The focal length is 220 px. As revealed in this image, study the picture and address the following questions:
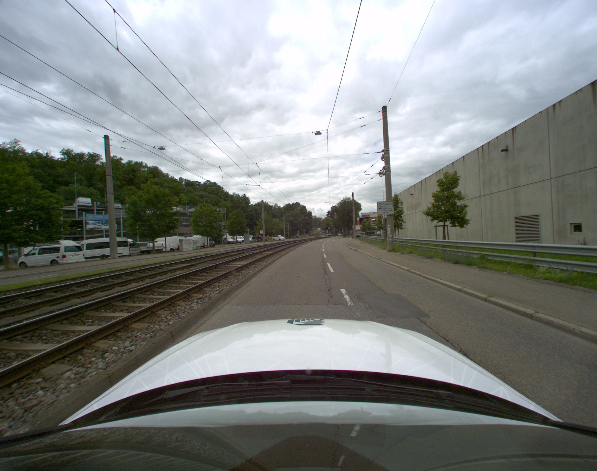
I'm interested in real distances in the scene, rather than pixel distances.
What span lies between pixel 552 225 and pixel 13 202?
31218 mm

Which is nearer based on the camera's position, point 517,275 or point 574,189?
point 517,275

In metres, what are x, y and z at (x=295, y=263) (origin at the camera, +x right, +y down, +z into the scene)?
(-0.40, 1.54, 11.71)

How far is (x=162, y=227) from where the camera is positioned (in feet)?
98.2

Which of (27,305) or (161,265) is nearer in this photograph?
(27,305)

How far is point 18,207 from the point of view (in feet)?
48.7

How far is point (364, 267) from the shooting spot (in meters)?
10.5

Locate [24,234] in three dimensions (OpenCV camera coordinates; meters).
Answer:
(-17.80, 0.02, 14.27)

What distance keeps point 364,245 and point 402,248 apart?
7707 mm

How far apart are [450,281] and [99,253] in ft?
101

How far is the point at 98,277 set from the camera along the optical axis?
8.31 meters

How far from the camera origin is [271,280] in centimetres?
757

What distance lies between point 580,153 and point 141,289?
18408 millimetres

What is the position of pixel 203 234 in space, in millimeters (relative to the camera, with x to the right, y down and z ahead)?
(-16845, -46, 37861)

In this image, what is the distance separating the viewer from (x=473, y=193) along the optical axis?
17.7 meters

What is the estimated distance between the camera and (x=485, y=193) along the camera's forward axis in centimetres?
1630

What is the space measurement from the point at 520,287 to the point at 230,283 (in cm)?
765

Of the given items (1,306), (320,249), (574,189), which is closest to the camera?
(1,306)

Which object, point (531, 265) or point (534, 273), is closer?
point (534, 273)

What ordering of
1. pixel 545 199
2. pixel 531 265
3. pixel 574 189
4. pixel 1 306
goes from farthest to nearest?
pixel 545 199, pixel 574 189, pixel 531 265, pixel 1 306

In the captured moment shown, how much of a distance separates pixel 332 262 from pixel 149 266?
992cm

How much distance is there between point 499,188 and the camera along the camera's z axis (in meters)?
15.0

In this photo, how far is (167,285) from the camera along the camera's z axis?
7.19 metres
